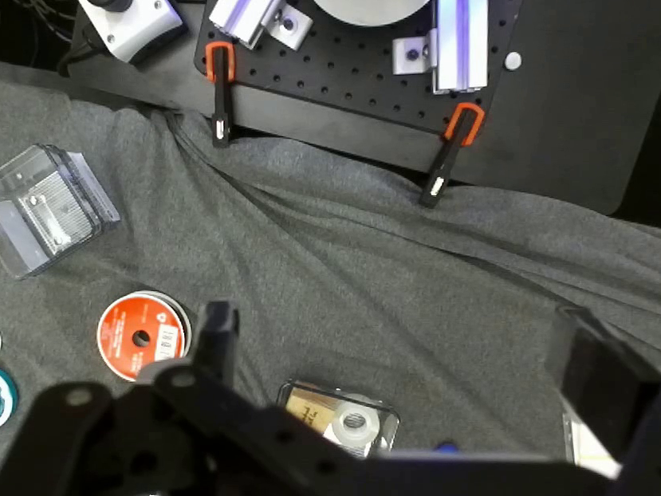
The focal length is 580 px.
Question: How far is the surface at column 60, row 404 to the surface at column 261, row 108? Reply in plain English.
Answer: I'd say 21.7 inches.

Question: The surface at column 383, row 159 from the surface at column 38, row 325, distance? Reply in plain English.
Answer: Best guess: 17.3 inches.

Question: depth from camera for the surface at column 60, row 404
Reply in plain English.
Answer: About 3.9 inches from the camera.

Question: how far between the surface at column 442, row 85 and the surface at column 372, row 246
Reply in plain English.
Answer: Around 7.0 inches, point to point.

Question: Say the depth of the surface at column 38, row 325. Reply in plain English.
Answer: Looks like 26.1 inches.

Question: Is the surface at column 383, row 159 less than 10 inches away from where the picture was taken? (Y/N)
Answer: N.

Question: Quick one: depth of the surface at column 372, row 246? Reply in plain English.
Answer: 25.2 inches from the camera.

